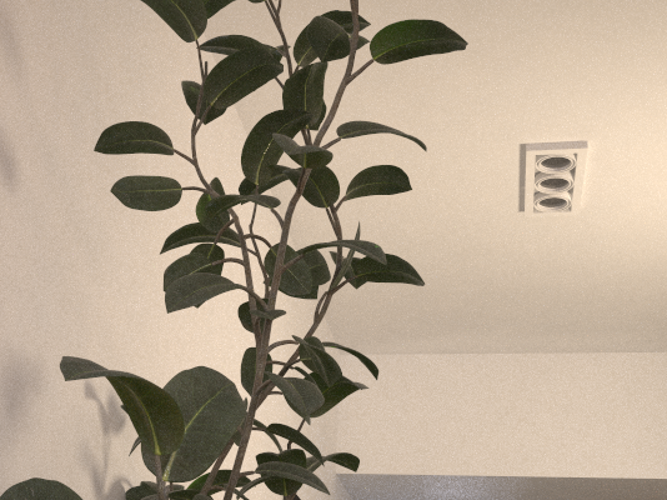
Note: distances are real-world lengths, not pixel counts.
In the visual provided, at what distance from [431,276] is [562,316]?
981 millimetres

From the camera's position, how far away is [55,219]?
272 centimetres

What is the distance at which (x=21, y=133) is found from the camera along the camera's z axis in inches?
100

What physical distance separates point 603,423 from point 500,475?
730 mm

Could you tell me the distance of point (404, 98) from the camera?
15.0ft

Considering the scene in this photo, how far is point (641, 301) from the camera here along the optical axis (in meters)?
6.44

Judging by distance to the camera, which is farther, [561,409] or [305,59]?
[561,409]

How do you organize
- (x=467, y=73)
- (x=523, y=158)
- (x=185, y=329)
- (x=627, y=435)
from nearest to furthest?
(x=185, y=329) → (x=467, y=73) → (x=523, y=158) → (x=627, y=435)

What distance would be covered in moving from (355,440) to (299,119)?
484cm

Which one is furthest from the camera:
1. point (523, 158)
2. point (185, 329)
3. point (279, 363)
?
point (523, 158)

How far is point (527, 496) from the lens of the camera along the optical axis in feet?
24.7

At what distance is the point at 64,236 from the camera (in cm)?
277

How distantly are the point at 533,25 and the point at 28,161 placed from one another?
7.14ft

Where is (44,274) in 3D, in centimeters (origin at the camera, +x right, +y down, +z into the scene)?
(-70, 6, 264)

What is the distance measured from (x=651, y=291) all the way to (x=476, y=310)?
99 cm

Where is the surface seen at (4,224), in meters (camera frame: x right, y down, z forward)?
(-0.73, -0.06, 2.43)

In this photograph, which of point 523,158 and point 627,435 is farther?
point 627,435

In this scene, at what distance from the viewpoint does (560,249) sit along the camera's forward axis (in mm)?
5837

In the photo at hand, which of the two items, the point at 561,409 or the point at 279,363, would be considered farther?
the point at 561,409

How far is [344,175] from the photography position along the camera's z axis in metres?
5.18

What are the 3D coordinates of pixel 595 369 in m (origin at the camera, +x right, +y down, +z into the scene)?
(1.68, 0.77, 7.22)

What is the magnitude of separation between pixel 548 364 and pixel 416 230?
204cm

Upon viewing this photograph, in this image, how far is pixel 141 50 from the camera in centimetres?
345
